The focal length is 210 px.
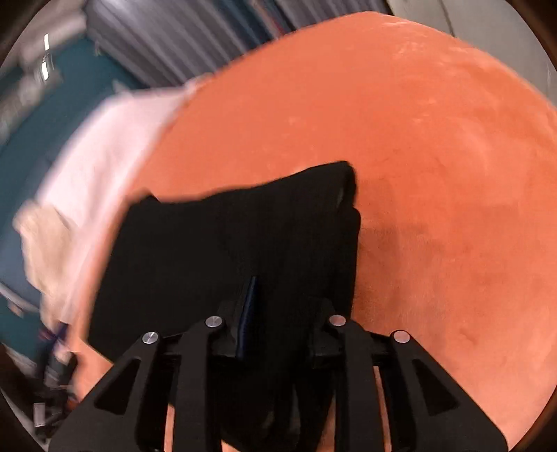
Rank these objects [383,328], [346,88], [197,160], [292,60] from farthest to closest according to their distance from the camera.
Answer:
[292,60] → [197,160] → [346,88] → [383,328]

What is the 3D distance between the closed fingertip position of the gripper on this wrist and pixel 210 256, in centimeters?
6.7

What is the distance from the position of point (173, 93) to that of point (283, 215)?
133.6 centimetres

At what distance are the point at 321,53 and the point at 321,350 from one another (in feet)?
1.85

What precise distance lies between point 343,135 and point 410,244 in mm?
128

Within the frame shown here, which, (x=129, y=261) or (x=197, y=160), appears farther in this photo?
(x=197, y=160)

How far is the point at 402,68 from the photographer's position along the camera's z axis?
20.4 centimetres

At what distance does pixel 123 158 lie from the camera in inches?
27.50

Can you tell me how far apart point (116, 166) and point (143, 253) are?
0.75 metres

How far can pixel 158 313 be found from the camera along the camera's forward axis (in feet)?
0.52

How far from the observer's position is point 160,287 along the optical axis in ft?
0.56

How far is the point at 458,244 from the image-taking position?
0.09 meters

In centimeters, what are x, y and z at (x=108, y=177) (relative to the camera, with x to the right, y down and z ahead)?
(-68.3, -19.6, 64.6)

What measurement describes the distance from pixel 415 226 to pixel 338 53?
1.448 feet

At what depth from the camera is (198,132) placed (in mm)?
466

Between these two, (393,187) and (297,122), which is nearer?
(393,187)

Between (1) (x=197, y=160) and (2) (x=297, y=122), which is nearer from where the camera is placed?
(2) (x=297, y=122)

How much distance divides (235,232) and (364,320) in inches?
4.33

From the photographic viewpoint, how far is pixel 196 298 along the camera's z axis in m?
0.15

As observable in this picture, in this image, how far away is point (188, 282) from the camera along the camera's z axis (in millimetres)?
162

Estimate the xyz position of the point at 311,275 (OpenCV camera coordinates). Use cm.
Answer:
(1.9, 2.8, 11.7)

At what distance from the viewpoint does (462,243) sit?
9.0 cm

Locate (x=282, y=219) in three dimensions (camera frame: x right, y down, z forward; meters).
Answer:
(0.003, -0.005, 0.148)

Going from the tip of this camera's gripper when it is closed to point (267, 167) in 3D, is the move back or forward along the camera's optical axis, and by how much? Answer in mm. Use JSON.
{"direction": "forward", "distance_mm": 96}

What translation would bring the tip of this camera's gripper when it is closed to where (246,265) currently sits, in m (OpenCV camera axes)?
(-0.022, -0.010, 0.014)

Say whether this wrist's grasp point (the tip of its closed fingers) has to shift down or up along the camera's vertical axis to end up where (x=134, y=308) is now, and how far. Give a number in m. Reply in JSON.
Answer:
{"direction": "down", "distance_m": 0.046}

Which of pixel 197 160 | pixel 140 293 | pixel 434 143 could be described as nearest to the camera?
pixel 434 143
